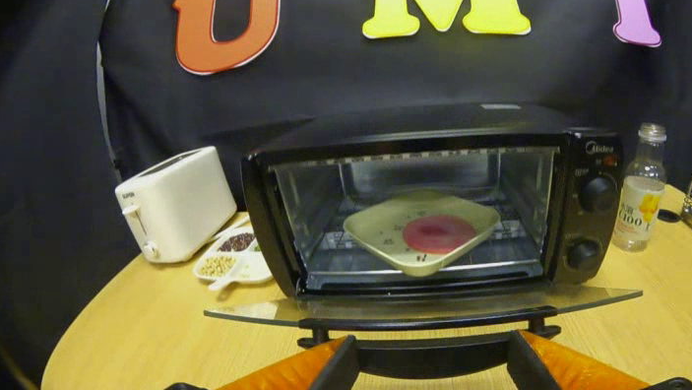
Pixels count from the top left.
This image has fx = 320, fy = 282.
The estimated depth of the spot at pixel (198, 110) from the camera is 62 cm.
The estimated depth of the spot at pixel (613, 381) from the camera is 6 cm.
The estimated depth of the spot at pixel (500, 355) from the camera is 12 cm.
